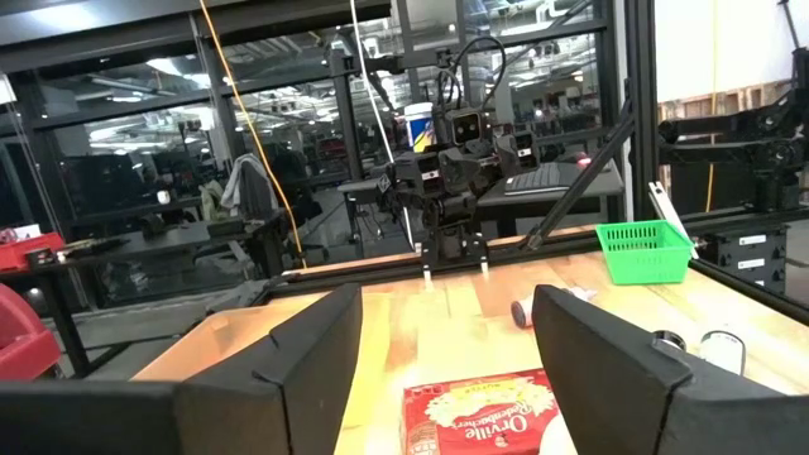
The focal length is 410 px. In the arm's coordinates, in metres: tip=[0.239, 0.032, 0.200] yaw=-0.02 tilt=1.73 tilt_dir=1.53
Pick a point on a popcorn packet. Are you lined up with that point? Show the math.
Popcorn packet: pixel (482, 411)
Going straight down, the gripper lands: below the image
Gap right in the image ≈ 0.026 m
Gap up in the image ≈ 0.240 m
Image right, in the arm's axes = (cos(yaw), sin(yaw)) = (cos(-0.02), sin(-0.02)) = (1.000, -0.020)
Image up, in the arm's axes = (-sin(yaw), cos(yaw)) = (0.020, 1.000)
Move = gap right × image right + gap up × image up = 0.026 × (1.000, -0.020) + 0.240 × (0.020, 1.000) = (0.031, 0.239) m
New position = tip + move = (0.239, 0.032) + (0.031, 0.239) = (0.270, 0.271) m
Distance to move = √(0.031² + 0.239²) = 0.241 m
Lined up (within 0.02 m)? 0.241 ≥ 0.02, so no
